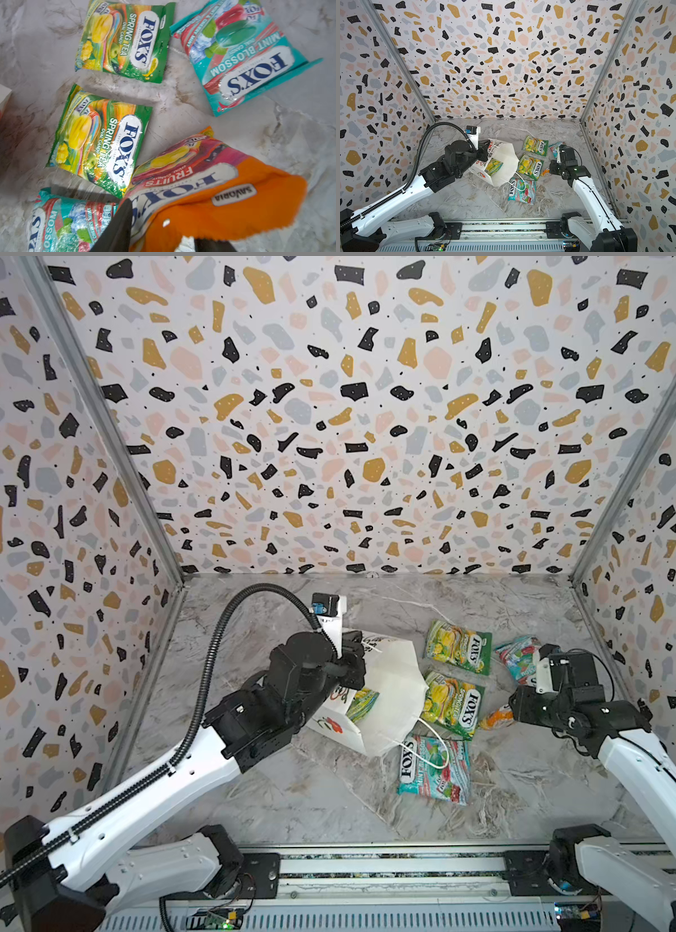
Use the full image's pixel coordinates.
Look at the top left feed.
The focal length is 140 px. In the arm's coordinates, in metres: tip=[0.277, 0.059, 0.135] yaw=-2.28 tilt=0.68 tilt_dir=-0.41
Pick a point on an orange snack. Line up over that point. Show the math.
Orange snack: pixel (214, 191)
Spot straight below the gripper: (160, 205)
Offset right in the picture ≈ 0.033 m
Offset up in the picture ≈ 0.014 m
Picture right, in the arm's axes = (cos(yaw), sin(yaw)) = (cos(-2.28), sin(-2.28)) = (-0.651, -0.759)
Picture up, in the arm's axes = (-sin(yaw), cos(yaw)) = (0.759, -0.651)
Move = offset right × picture right + offset up × picture up = 0.033 × (-0.651, -0.759) + 0.014 × (0.759, -0.651) = (-0.011, -0.034) m
Goal = tip + move = (0.277, 0.059) + (-0.011, -0.034) = (0.266, 0.025) m
Distance to move = √((-0.011)² + (-0.034)²) = 0.036 m
Already lined up (within 0.02 m)? 0.036 ≥ 0.02, so no
